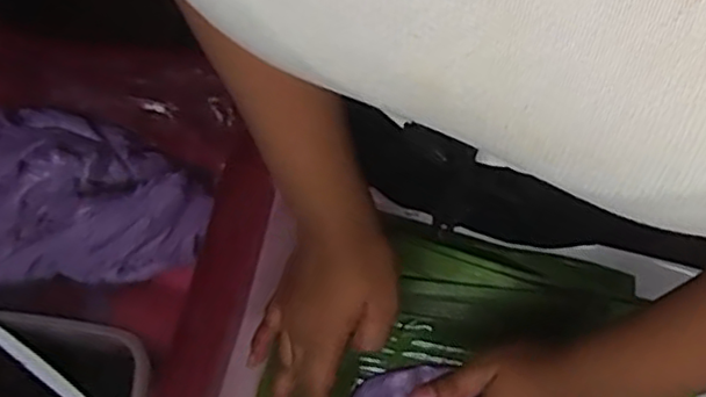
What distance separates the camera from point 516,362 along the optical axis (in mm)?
426

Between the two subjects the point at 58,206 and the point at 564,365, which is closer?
the point at 564,365

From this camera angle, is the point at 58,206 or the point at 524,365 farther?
the point at 58,206

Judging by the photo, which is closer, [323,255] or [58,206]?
[323,255]

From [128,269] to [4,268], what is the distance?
0.084 metres

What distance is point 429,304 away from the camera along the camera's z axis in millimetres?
535

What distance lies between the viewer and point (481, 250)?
0.551m

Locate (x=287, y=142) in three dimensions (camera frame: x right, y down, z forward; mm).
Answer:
(-34, -31, 425)

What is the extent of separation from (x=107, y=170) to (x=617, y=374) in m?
0.402

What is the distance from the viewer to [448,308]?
0.536 metres

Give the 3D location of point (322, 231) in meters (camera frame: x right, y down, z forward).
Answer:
(-0.016, 0.020, 0.445)

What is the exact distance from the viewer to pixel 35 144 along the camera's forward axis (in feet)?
1.932

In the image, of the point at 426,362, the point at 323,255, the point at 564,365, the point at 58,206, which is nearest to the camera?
the point at 564,365

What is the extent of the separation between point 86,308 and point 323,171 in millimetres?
256

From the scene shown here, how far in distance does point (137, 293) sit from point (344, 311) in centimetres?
21.1

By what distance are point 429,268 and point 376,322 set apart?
0.308 feet

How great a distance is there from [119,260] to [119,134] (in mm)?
99

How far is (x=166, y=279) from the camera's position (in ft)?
1.963

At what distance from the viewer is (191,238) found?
583mm

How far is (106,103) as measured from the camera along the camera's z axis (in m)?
0.579

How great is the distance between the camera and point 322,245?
44.7cm

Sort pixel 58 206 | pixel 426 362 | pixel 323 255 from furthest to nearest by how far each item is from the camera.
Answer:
pixel 58 206 > pixel 426 362 > pixel 323 255

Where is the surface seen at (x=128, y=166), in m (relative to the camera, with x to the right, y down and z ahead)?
(-0.167, -0.023, 0.604)
